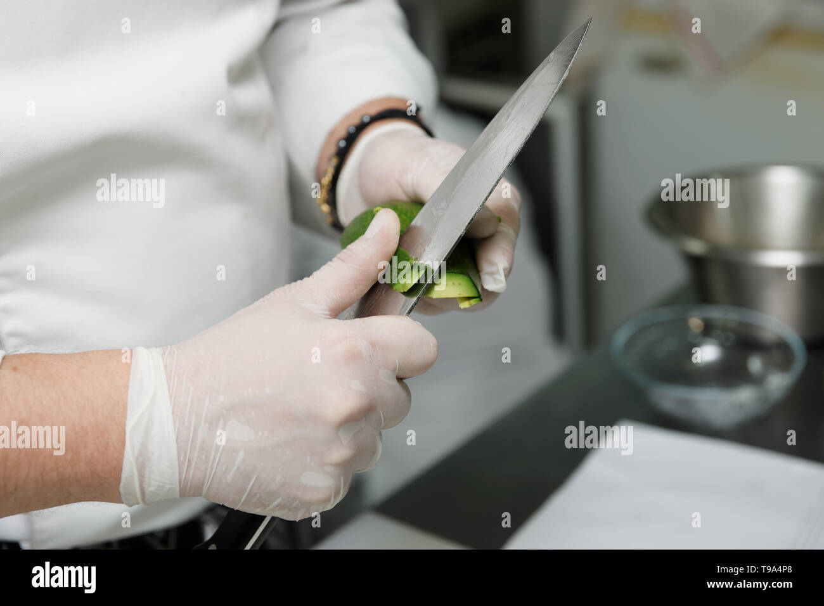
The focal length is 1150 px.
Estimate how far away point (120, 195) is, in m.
0.638
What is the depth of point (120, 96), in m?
0.625
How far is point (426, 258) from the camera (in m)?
0.565
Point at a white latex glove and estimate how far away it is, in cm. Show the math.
Pixel: (276, 393)
Opposite edges: (123, 497), (402, 317)
Size in the image = sqrt((402 - 123)^2 + (497 - 317)^2) = 332 px
Actual size ≈ 15.9 cm
Distance from the camera = focal length * actual size / size in the image = 1150 * 15.9 / 332 = 55.1 cm
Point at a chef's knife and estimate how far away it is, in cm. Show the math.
Pixel: (441, 225)
Opposite edges: (222, 547), (589, 19)
Size in the image = sqrt((589 - 222)^2 + (547 - 19)^2) = 643 px
Actual size ≈ 31.9 cm
Distance from the camera = focal length * actual size / size in the image = 1150 * 31.9 / 643 = 57.1 cm
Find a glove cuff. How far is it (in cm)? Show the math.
Pixel: (148, 433)
Opposite edges: (148, 348), (148, 504)
Size in the image = 504 - 348 = 156 px
Actual size ≈ 7.3 cm
Distance from the camera = focal length * actual size / size in the image = 1150 * 7.3 / 156 = 53.8 cm
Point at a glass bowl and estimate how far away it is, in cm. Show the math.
Pixel: (708, 362)
Opposite edges: (610, 352), (801, 370)
Size in the image = sqrt((801 - 610)^2 + (370 - 352)^2) = 192 px
Actual size ≈ 14.3 cm
Distance from the camera = focal length * actual size / size in the image = 1150 * 14.3 / 192 = 85.7 cm
